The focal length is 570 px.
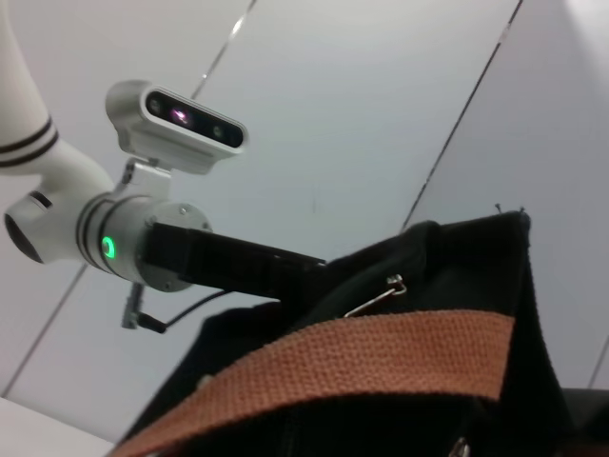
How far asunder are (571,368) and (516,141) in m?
0.36

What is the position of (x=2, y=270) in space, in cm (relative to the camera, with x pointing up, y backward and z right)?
(-4.9, -69.1, -36.6)

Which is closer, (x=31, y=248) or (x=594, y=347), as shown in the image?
(x=31, y=248)

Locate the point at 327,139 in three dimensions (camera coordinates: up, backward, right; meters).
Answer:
(0.142, -0.903, 0.027)

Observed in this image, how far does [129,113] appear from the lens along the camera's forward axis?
0.33m

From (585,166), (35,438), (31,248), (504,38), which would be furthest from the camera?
(504,38)

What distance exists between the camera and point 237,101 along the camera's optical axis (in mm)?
832

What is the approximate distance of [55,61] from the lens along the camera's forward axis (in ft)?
2.35

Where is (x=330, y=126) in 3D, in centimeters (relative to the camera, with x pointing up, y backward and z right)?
(16.3, -90.3, 3.2)

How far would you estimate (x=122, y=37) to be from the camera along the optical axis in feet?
2.46

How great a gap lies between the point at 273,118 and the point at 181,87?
142 millimetres

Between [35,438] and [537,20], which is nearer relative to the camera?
[35,438]

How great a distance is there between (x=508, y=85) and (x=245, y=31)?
0.43 m

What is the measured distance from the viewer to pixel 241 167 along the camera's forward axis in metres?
0.84

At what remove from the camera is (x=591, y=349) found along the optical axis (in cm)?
69.8

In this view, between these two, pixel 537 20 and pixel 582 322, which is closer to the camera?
pixel 582 322

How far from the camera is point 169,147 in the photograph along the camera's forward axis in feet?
1.13

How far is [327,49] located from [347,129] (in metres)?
0.12

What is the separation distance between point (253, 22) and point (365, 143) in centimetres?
25.4

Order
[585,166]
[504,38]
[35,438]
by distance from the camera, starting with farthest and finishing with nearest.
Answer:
1. [504,38]
2. [585,166]
3. [35,438]

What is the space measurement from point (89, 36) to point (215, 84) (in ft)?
0.56

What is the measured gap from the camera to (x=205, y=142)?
1.124 feet

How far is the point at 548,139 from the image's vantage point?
86.2 centimetres
